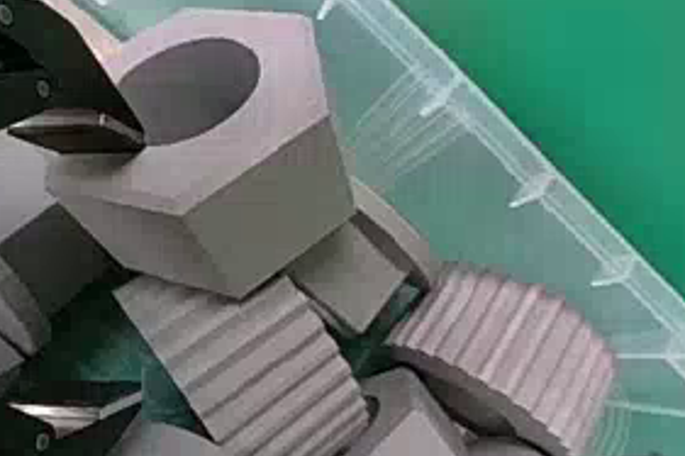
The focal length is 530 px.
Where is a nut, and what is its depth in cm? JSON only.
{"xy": [269, 203], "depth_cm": 15.7}
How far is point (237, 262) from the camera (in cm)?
16.1
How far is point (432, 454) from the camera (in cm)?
20.9
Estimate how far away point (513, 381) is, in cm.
20.9
